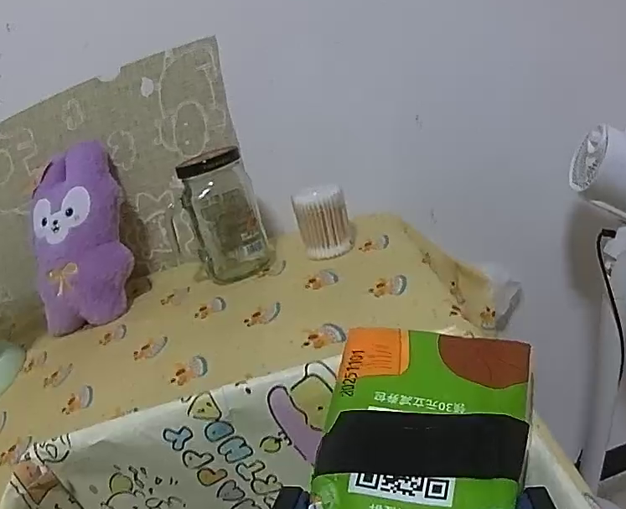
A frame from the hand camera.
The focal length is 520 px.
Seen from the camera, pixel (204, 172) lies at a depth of 531 mm.
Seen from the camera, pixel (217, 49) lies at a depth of 599 mm.
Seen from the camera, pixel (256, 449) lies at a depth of 189 mm.
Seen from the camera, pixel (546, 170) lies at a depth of 678 mm.
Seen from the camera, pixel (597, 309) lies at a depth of 761 mm.
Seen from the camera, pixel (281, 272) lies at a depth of 555 mm.
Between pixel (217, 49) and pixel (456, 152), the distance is 335 mm.
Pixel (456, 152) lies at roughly 664 mm from the camera.
